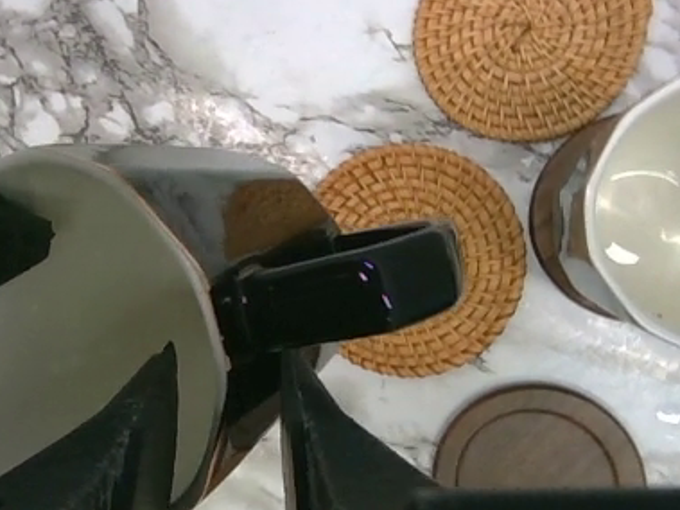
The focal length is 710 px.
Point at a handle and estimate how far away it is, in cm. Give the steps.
Pixel: (386, 279)
Edges: (215, 311), (460, 265)
Size in pixels = sqrt((460 - 215)**2 + (311 - 265)**2) = 249 px
Actual size ~ 4.4 cm
Depth = focal length * actual size / size in pixels = 710 * 4.4 / 249 = 12.5 cm
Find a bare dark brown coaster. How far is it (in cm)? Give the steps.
Pixel: (526, 437)
Edges: (442, 437), (628, 437)
Size in pixels = 628 - 442 = 186 px
Actual size ~ 7.9 cm
Depth = focal length * actual size / size in pixels = 710 * 7.9 / 186 = 30.2 cm
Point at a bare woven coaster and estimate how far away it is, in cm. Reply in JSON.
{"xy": [530, 33], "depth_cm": 30.8}
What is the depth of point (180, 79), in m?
0.356
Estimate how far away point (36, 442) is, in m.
0.166
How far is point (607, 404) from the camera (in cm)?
31.0
